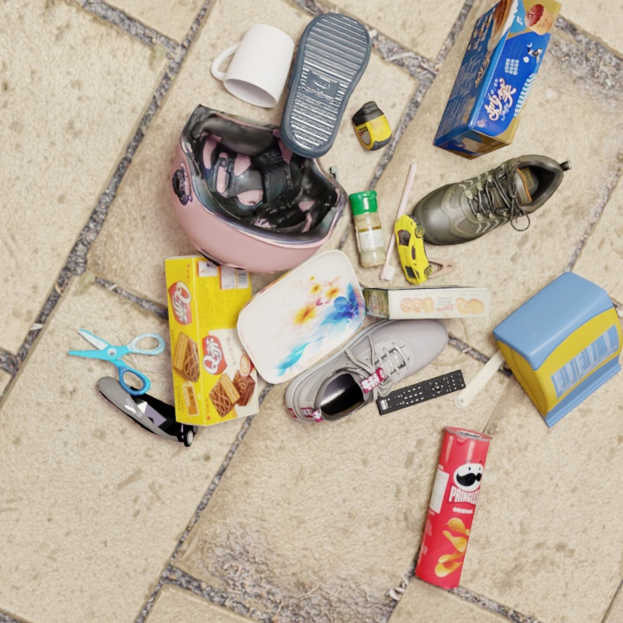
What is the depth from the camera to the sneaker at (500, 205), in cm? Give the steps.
Edges: (419, 225), (569, 166)
Actual span parallel to the image plane ≈ 23.2 cm
Apparent span = √((569 − 419)² + (225 − 166)²) = 161 px
Focal length ≈ 790 px
Distance from the camera = focal length × actual span ÷ apparent span = 790 × 23.2 ÷ 161 = 113.8 cm
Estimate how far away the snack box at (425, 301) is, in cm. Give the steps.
Edges: (365, 303), (489, 302)
Actual span parallel to the image plane ≈ 17.7 cm
Apparent span = √((489 − 365)² + (303 − 302)²) = 124 px
Distance from the camera = focal length × actual span ÷ apparent span = 790 × 17.7 ÷ 124 = 112.8 cm
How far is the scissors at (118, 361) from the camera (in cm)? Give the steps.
Edges: (68, 351), (163, 351)
Actual span parallel to the image plane ≈ 13.3 cm
Apparent span = 163 − 68 = 95 px
Distance from the camera = focal length × actual span ÷ apparent span = 790 × 13.3 ÷ 95 = 110.6 cm
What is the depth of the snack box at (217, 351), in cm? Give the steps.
Edges: (200, 256), (212, 425)
Actual span parallel to the image plane ≈ 23.6 cm
Apparent span = √((212 − 200)² + (425 − 256)²) = 169 px
Distance from the camera = focal length × actual span ÷ apparent span = 790 × 23.6 ÷ 169 = 110.3 cm
